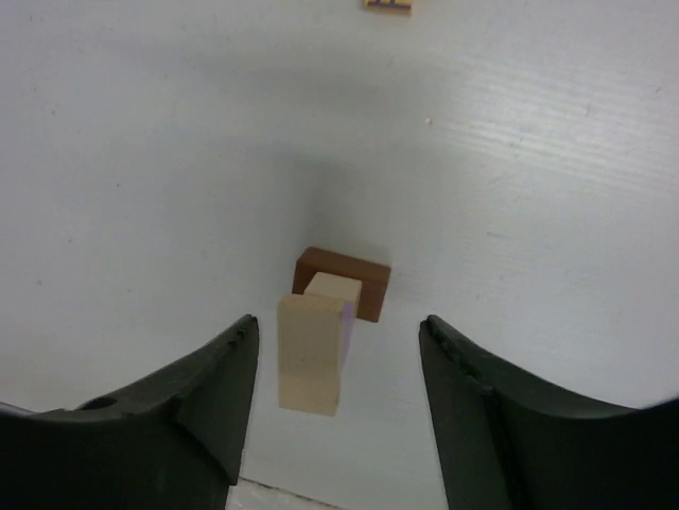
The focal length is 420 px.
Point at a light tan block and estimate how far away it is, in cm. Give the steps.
Position in the image: (312, 321)
Edges: (279, 352), (342, 356)
Span in pixels = √((342 − 279)² + (356 − 352)²) = 63 px
Real span ≈ 3.0 cm
Depth = focal length × real span ÷ span in pixels = 420 × 3.0 ÷ 63 = 20.0 cm
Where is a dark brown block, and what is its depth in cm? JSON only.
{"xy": [314, 260], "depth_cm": 26.9}
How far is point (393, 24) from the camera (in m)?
0.237
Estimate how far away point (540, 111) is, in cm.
23.7
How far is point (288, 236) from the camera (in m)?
0.292
